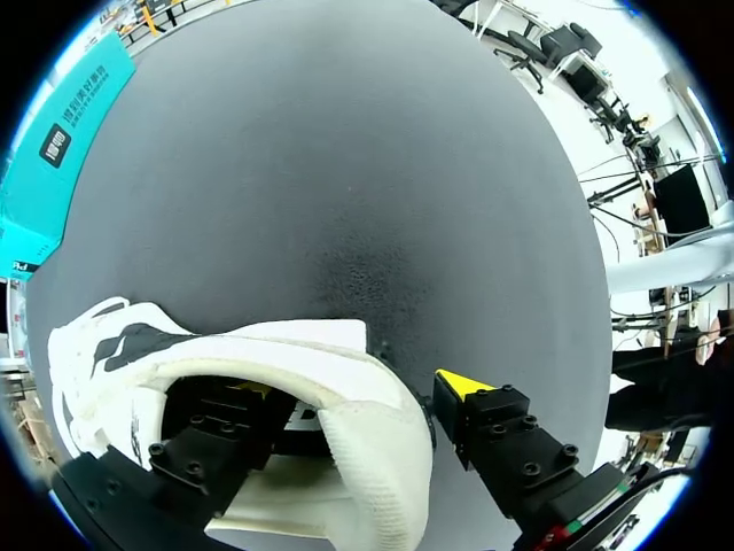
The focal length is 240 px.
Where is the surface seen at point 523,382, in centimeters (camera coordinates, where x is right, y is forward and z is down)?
(13.4, 15.9, 8.5)

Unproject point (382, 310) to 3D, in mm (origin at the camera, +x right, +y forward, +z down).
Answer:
(11, 153, 18)

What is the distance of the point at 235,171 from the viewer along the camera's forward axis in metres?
0.152

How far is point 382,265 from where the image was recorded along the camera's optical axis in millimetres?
156

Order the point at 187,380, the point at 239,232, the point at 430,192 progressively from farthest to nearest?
1. the point at 430,192
2. the point at 239,232
3. the point at 187,380

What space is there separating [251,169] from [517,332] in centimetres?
24.3

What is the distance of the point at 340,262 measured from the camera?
0.153 meters

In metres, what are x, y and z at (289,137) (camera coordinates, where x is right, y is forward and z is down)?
(-0.060, 0.162, -0.115)

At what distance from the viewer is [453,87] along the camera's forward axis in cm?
19.5

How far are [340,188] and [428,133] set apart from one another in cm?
9.8

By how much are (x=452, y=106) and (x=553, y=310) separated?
223mm

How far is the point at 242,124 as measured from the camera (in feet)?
0.520

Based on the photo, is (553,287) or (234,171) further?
(553,287)

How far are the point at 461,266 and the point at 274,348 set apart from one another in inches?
5.49

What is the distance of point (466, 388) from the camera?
83 mm

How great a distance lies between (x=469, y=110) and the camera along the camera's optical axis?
19.1 cm

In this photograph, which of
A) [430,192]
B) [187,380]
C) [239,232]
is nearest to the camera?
[187,380]

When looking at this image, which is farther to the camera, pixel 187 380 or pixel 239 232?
pixel 239 232

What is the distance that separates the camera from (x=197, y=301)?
0.137m

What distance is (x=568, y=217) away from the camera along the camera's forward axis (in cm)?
19.0

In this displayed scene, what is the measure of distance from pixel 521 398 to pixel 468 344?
3.73 inches

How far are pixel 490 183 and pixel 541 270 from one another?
0.296 ft
